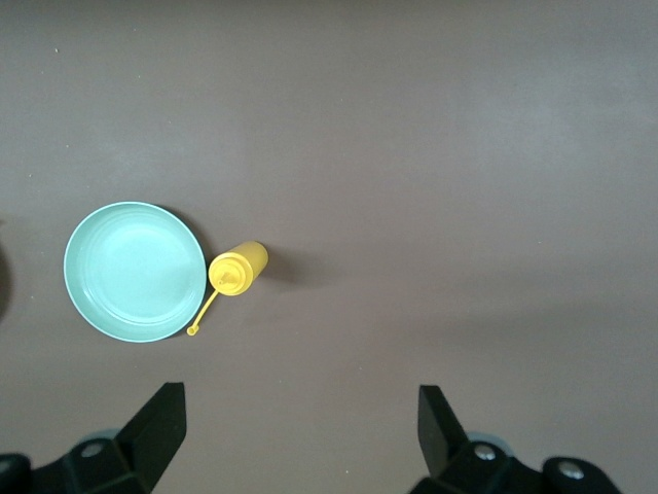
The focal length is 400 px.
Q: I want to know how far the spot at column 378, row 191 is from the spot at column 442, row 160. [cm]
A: 9.8
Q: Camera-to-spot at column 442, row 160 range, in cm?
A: 54.7
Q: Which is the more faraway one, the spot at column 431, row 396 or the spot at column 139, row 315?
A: spot at column 139, row 315
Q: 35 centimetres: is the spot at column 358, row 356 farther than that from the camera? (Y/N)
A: Y
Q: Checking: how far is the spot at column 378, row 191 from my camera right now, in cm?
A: 55.3
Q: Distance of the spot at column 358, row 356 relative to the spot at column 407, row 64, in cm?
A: 41.4
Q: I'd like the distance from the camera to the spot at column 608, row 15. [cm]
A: 51.9
